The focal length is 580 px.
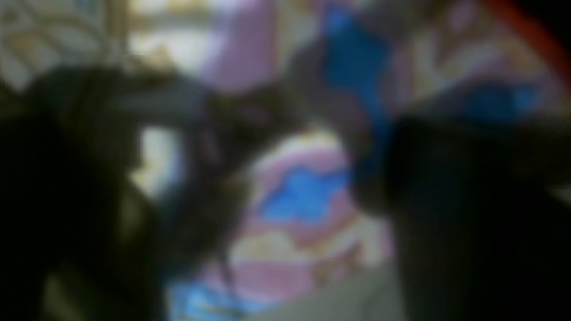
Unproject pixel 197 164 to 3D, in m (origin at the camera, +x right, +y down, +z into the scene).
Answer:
(-0.016, 0.001, 0.105)

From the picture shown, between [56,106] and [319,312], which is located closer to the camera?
[56,106]

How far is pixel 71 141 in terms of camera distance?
9.9cm

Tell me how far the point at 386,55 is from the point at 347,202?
0.029 metres

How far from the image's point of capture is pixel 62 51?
0.306 ft

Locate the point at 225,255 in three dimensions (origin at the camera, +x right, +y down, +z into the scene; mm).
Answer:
(-12, 19, 114)

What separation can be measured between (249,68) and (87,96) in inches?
1.11

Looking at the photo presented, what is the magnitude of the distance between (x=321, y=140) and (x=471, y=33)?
31 millimetres

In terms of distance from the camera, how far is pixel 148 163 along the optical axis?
10.3cm

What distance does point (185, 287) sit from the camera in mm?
116

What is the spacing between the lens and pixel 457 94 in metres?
0.105

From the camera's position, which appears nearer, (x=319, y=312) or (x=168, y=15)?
(x=168, y=15)

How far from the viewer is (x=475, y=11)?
0.101 m

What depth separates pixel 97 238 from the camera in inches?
4.21

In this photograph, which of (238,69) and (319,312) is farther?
(319,312)

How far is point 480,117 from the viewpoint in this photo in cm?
10.7

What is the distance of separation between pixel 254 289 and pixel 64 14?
2.69 inches

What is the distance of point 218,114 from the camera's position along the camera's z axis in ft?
0.332

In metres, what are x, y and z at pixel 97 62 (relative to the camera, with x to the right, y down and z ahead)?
(-0.032, -0.017, 0.095)

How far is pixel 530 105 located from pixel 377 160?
28 millimetres

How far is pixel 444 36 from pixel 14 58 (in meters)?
0.072
